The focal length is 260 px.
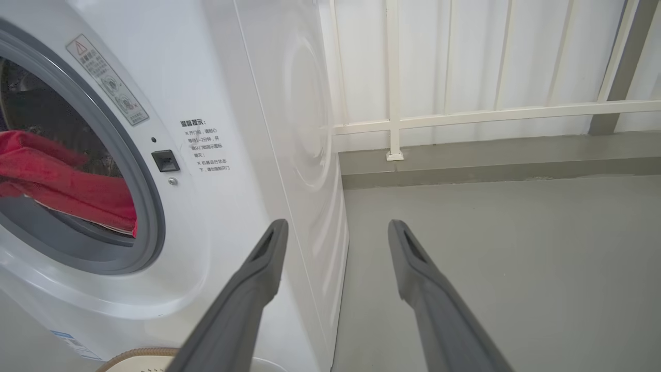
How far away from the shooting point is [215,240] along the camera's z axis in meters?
0.28

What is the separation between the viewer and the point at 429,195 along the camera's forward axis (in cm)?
102.1

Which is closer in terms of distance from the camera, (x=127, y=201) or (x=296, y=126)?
(x=296, y=126)

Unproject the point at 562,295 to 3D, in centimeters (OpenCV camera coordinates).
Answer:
(54.4, 20.5, 57.0)

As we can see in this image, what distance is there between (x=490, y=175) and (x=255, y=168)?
1074 mm

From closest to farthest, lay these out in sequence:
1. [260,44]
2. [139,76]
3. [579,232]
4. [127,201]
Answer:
[139,76]
[260,44]
[127,201]
[579,232]

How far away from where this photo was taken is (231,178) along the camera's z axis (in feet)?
0.76

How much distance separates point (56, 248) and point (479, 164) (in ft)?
4.09

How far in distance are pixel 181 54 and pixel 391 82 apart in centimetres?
98.3

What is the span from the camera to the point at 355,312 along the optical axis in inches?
24.39

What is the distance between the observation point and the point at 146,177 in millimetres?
273

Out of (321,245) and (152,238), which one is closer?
(152,238)

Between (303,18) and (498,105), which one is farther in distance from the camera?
(498,105)

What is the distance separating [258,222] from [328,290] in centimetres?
28.8

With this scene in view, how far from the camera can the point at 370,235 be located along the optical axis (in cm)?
85.6

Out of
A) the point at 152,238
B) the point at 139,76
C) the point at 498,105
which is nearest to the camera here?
the point at 139,76

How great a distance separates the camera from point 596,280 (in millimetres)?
586

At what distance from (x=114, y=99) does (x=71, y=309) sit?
1.432ft

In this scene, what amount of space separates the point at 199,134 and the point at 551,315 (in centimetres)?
74.2

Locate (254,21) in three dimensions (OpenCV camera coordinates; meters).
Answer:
(-0.070, -0.174, 0.233)

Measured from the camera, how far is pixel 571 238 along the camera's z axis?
0.71m

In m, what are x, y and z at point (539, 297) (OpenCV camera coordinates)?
(0.493, 0.211, 0.577)

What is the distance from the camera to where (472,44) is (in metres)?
1.02
